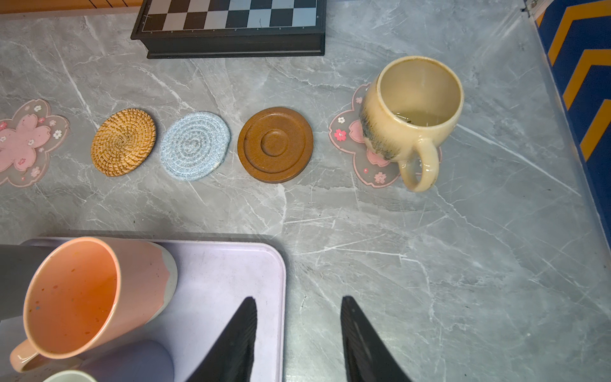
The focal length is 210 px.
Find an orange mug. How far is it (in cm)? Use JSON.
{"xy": [102, 285], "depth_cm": 24.7}
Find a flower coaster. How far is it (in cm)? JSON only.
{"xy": [43, 129], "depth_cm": 35.8}
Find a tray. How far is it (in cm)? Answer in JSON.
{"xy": [226, 272], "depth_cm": 27.0}
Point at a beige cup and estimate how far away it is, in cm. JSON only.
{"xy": [414, 97], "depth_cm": 27.5}
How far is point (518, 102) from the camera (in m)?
0.30
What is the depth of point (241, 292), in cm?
26.2
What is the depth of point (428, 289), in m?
0.25
